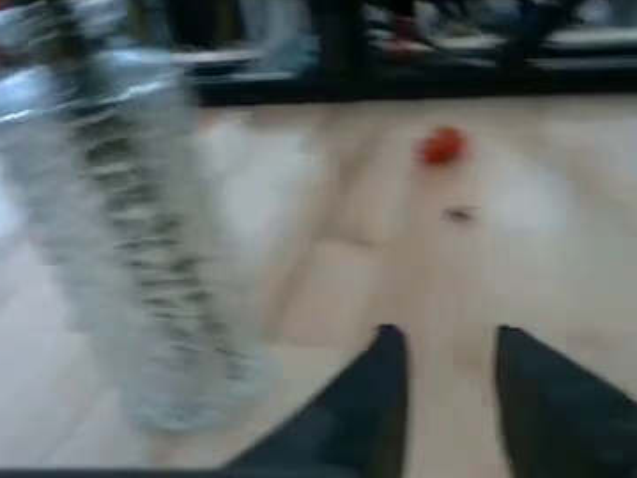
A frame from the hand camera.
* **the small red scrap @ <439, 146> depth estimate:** 36.4 cm.
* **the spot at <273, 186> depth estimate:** 38.0 cm.
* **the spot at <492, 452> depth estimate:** 18.1 cm.
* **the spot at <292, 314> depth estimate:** 26.4 cm.
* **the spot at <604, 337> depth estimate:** 21.3 cm.
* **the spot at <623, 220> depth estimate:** 27.8 cm.
